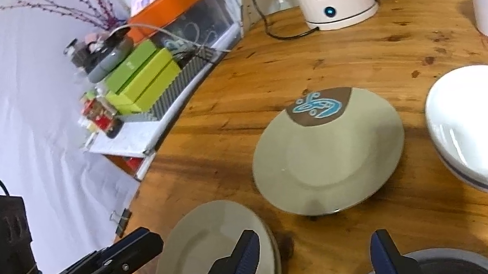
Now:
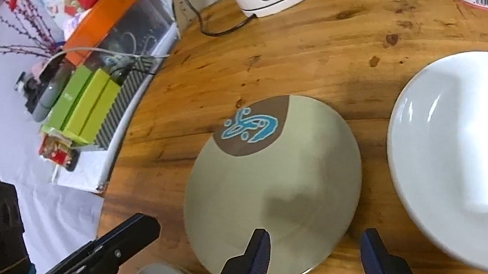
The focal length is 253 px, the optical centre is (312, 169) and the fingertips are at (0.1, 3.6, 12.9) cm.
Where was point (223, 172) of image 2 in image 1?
[291, 137]
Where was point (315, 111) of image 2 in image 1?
[371, 100]
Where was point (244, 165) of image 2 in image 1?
[310, 134]
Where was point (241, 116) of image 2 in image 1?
[311, 98]
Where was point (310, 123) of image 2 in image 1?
[366, 108]
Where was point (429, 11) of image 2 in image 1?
[459, 42]
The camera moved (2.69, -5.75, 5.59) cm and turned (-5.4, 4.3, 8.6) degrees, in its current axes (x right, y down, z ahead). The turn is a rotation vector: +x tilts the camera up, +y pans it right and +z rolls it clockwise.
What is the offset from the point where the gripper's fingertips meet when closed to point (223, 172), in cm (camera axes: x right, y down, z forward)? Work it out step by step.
Match in image 1: (291, 137)
Lens distortion: small
Corrected for the turn = (291, 137) rotated by (5.4, -4.3, -8.6) degrees = (265, 117)
Parallax in y = 117 - 172 = -55 px
Pixels from centre = 117 - 169 = -52 px
Depth = (focal length * move down - pixels from centre * move ahead) / parallax = (253 * (-5.75) - (-52) * 5.59) / (-55) = (-1454.75 - (-290.68)) / (-55) = -1164.07 / (-55) = 21.2 cm
Right of the camera ≈ -7.8 cm
Down from the camera ≈ 0.2 cm
From the fingertips = (right, down, depth) - fingertips = (-7.8, 0.2, 21.2) - (0.1, 3.6, 12.9) = (-7.9, -3.4, 8.3) cm
Would closing now pinch that exact spot? no
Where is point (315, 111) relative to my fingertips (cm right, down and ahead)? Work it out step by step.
Match in image 1: (371, 100)
Lens distortion: too large to triangulate
Depth by eye ≈ 18.5 cm
Right of the camera ≈ 0.2 cm
Down from the camera ≈ -4.4 cm
From the fingertips = (right, down, depth) - fingertips = (0.2, -4.4, 18.5) - (0.1, 3.6, 12.9) = (0.1, -8.0, 5.6) cm
Would closing now pinch that exact spot? no
